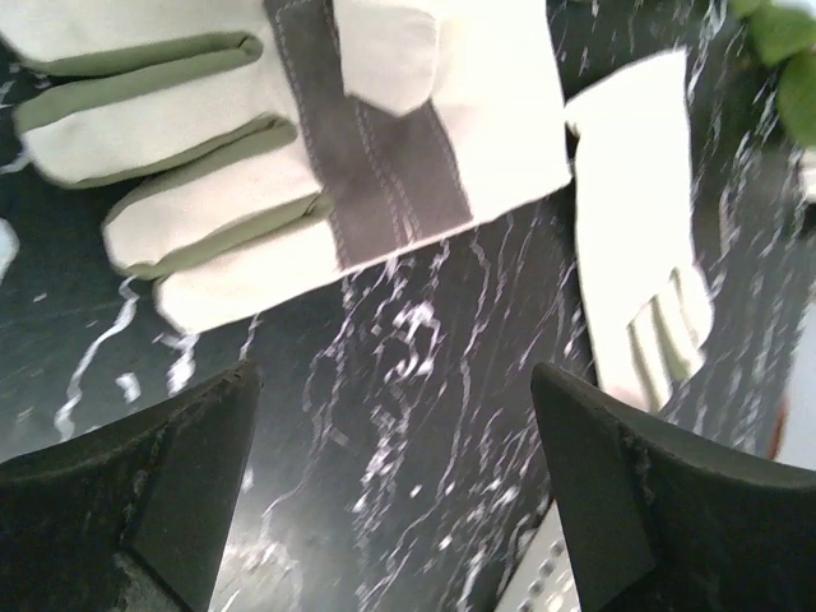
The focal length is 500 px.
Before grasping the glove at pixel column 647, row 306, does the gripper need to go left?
No
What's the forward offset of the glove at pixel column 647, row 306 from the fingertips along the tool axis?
166 millimeters
